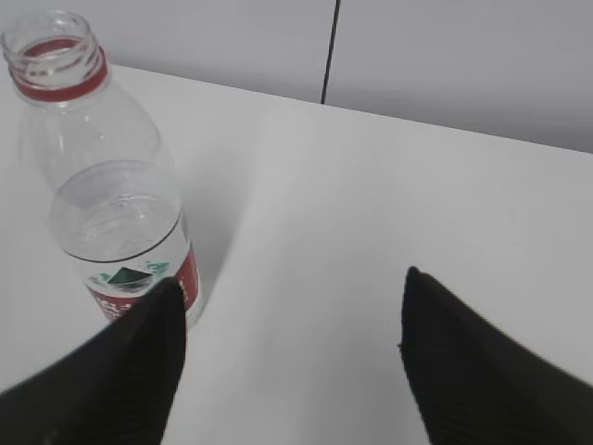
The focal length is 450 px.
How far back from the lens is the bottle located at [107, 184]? 197 millimeters
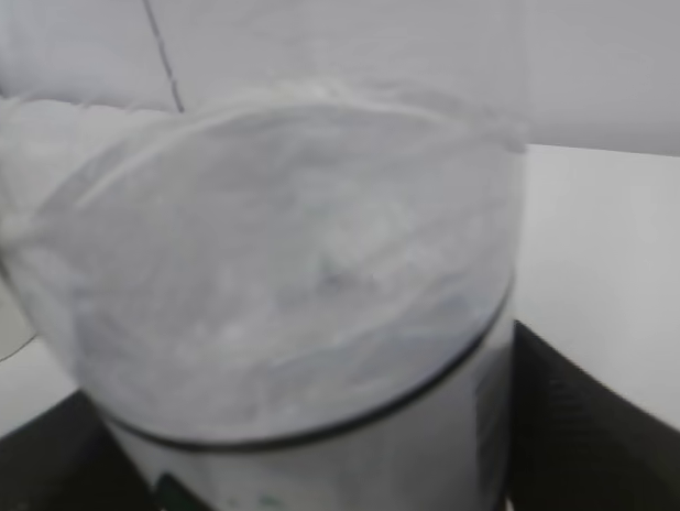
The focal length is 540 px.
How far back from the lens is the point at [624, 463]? 68 millimeters
